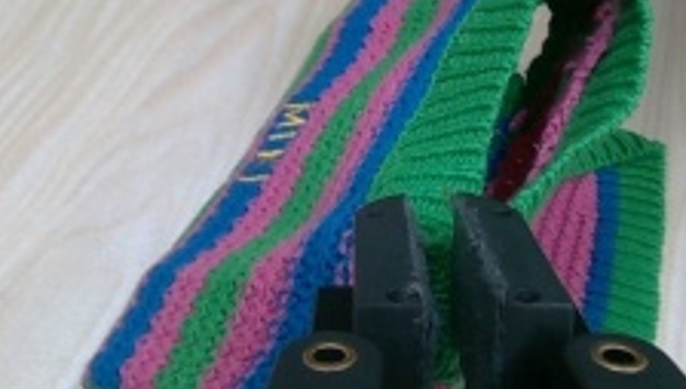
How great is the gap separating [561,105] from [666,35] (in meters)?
0.146

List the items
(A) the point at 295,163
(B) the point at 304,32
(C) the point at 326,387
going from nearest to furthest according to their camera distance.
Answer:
(C) the point at 326,387, (A) the point at 295,163, (B) the point at 304,32

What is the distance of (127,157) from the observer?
231mm

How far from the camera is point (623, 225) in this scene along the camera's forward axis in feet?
0.696

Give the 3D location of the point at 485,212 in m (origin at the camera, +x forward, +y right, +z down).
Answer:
(0.103, 0.022, 0.003)

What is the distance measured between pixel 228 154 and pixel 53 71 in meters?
0.075

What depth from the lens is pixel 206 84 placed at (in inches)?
9.86

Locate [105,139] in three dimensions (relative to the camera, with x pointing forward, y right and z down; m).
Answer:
(0.235, -0.082, -0.019)

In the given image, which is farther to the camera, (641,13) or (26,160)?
(26,160)

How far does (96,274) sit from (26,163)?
51mm

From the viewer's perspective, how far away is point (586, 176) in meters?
0.221

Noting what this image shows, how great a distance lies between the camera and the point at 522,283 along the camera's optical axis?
80 millimetres

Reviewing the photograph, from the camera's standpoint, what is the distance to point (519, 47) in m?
0.144

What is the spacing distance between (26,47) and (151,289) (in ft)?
0.437

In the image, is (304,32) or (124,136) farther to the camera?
(304,32)

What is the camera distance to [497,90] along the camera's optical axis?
0.449 ft

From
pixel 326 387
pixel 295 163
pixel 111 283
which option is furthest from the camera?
pixel 111 283

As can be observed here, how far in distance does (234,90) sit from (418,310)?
0.610 feet

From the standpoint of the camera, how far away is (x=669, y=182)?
0.236 metres

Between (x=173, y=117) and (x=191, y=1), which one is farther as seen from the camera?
(x=191, y=1)

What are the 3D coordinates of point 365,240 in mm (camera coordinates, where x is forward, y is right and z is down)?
(96, 3, 7)

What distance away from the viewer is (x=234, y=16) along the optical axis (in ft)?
0.885
